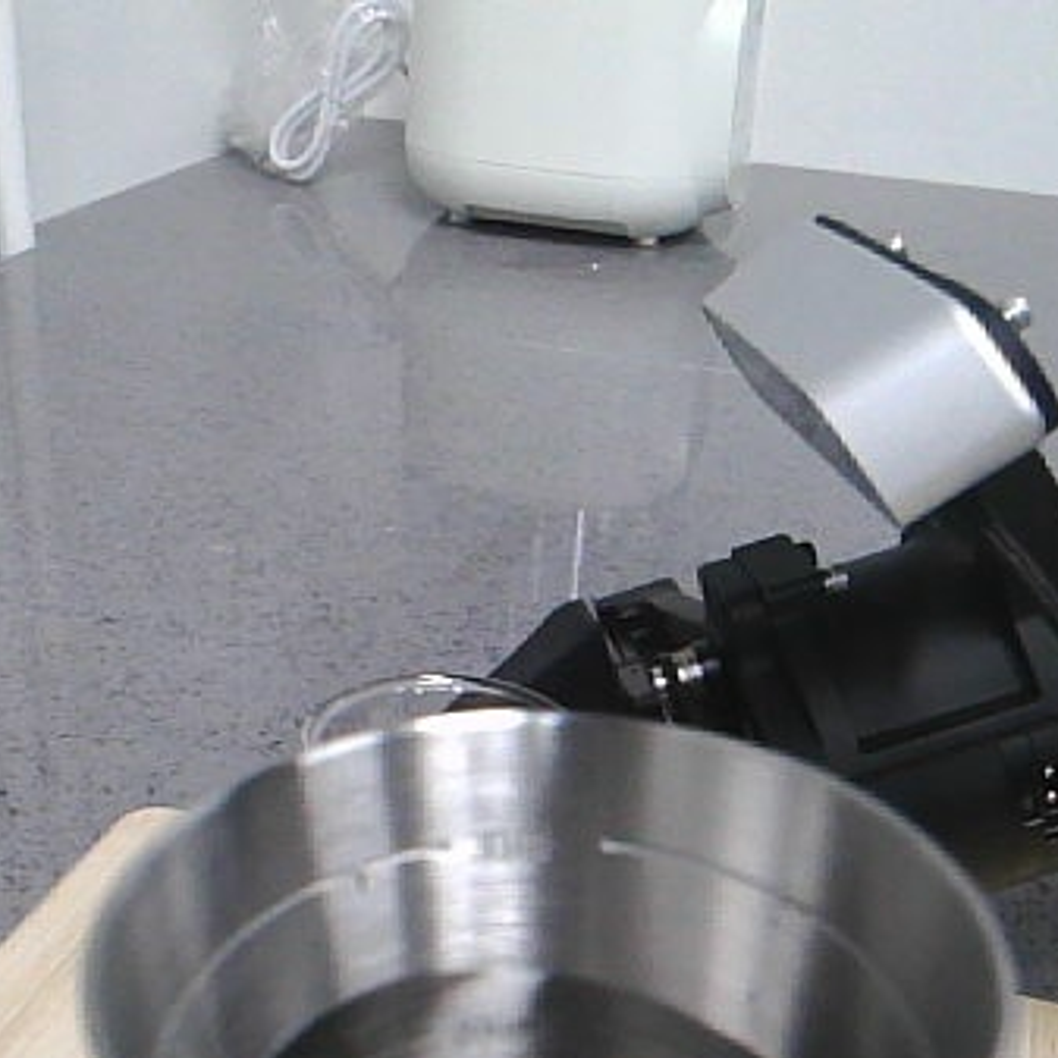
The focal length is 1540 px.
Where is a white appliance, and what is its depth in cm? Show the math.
Position in the image: (560, 111)
Edge pixels: (409, 120), (748, 120)
Span in the image = 748 - 409 = 339 px
Real span ~ 20.5 cm
Distance from the camera = focal length * real span / span in the image = 1540 * 20.5 / 339 = 93.1 cm
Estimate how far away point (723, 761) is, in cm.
9.7
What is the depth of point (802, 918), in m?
0.097
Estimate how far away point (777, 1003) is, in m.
0.099
